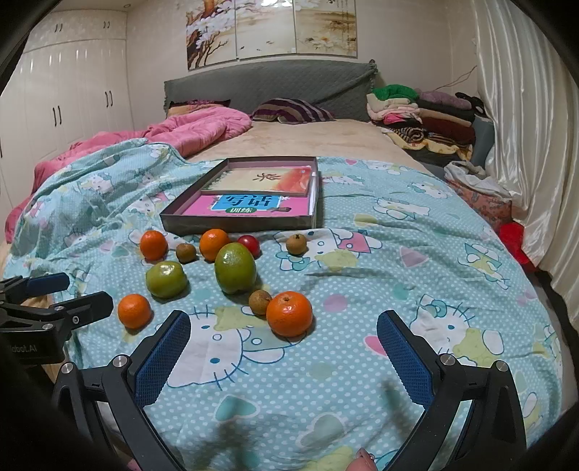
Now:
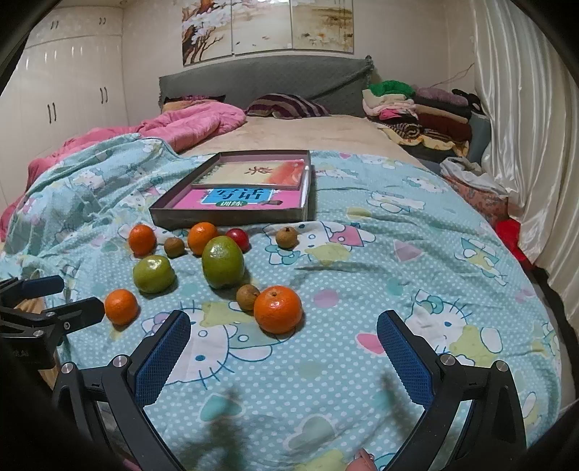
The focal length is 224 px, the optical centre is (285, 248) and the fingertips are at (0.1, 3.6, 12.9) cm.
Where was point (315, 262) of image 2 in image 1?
[325, 269]
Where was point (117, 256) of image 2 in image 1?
[128, 261]
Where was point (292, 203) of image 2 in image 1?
[301, 210]
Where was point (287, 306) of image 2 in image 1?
[299, 311]
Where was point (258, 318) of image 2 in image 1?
[270, 322]
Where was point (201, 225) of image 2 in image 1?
[212, 231]
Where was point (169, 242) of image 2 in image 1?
[181, 248]
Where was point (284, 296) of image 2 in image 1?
[296, 301]
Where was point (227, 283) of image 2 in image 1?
[240, 288]
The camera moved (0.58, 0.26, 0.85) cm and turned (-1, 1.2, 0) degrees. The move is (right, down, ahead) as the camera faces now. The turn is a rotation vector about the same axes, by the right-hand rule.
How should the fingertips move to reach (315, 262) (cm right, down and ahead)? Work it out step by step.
Same point in image 1: (325, 269)
Lens distortion: small
Corrected for the turn = (325, 269) rotated by (1, -1.2, 0) degrees = (320, 265)
Disparity in x = 320 - 315 = 5 px, too small to triangulate
Estimated depth ≈ 21.5 cm
Right of the camera = (x - centre x) * depth / focal length = (315 - 285) * 21.5 / 224 = 2.9 cm
Down from the camera = (y - centre y) * depth / focal length = (262 - 248) * 21.5 / 224 = 1.3 cm
Offset = (right, down, depth) - fingertips = (2.9, 1.3, 21.5) - (0.1, 3.6, 12.9) = (2.8, -2.3, 8.6) cm
Would closing now pinch that exact spot? no
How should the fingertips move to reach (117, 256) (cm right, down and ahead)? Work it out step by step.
Same point in image 1: (128, 261)
Lens distortion: too large to triangulate
Estimated depth ≈ 23.5 cm
Right of the camera ≈ -22.3 cm
Down from the camera ≈ 1.1 cm
Offset = (right, down, depth) - fingertips = (-22.3, 1.1, 23.5) - (0.1, 3.6, 12.9) = (-22.4, -2.5, 10.6) cm
Would closing now pinch that exact spot? no
